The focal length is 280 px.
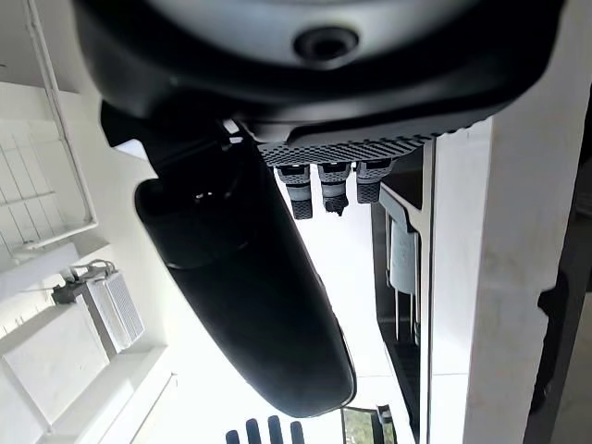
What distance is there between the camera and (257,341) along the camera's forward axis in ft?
0.248

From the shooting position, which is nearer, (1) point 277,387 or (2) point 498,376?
(1) point 277,387

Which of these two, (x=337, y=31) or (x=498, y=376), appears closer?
(x=337, y=31)

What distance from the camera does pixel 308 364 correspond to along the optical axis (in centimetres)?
8.3

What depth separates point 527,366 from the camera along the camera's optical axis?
244mm

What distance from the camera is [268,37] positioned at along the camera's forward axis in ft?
0.146

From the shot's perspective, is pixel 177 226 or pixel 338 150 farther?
pixel 338 150

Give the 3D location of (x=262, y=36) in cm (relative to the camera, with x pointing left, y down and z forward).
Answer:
(0.5, -3.1, 4.4)

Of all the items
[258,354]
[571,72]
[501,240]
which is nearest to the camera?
[258,354]

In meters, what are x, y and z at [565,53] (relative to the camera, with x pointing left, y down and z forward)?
(-0.166, -0.109, 0.166)

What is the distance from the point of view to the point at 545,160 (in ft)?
0.625

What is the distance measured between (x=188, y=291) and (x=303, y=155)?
0.178 ft

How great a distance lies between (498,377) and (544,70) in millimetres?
282

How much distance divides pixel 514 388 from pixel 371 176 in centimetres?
25.1

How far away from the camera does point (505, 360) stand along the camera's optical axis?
0.244m

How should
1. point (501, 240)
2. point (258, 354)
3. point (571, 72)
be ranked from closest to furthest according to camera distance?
point (258, 354)
point (571, 72)
point (501, 240)

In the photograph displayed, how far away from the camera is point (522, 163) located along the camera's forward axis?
19.4cm

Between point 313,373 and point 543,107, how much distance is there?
0.220 metres

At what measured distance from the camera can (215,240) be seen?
0.204 ft

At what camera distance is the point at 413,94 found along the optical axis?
0.056m

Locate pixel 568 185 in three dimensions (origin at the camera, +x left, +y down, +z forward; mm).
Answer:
(-193, -33, 195)

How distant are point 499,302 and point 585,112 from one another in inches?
5.74

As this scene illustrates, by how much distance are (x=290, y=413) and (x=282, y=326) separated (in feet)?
0.122
